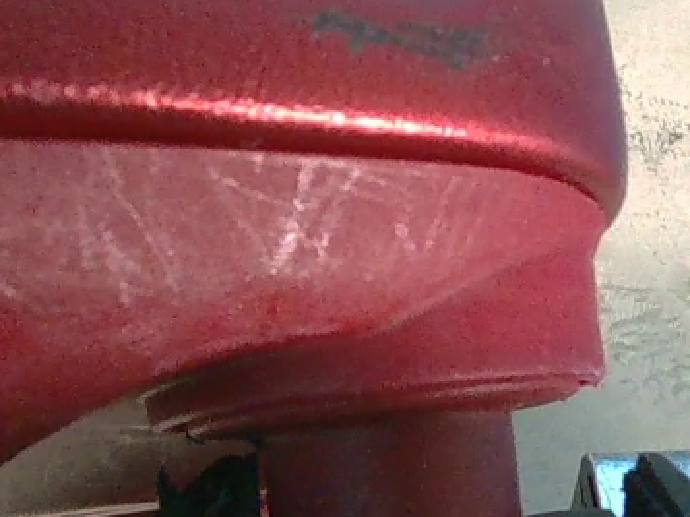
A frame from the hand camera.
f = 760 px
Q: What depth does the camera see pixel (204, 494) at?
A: 0.084 meters
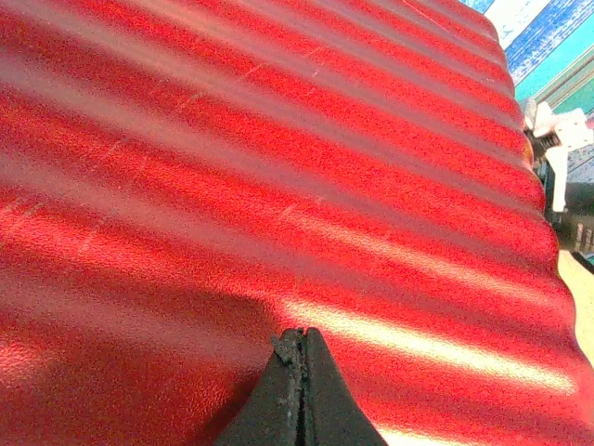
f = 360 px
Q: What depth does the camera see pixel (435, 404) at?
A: 0.111 meters
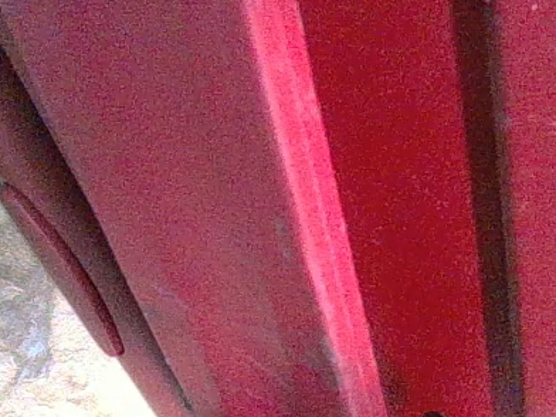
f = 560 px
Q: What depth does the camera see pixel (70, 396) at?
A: 0.133 meters
